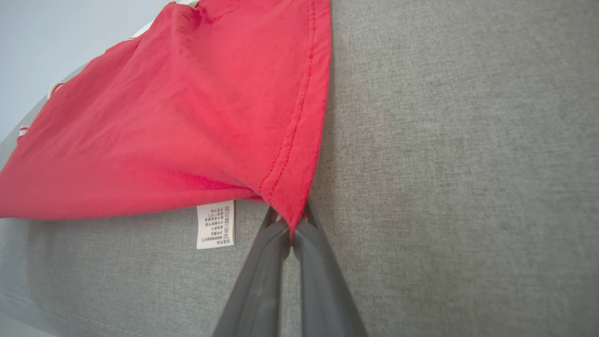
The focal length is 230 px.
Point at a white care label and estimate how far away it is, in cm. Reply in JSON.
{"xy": [215, 225], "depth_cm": 13.5}
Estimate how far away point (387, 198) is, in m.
0.101
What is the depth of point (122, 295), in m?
0.146
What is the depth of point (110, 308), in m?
0.146
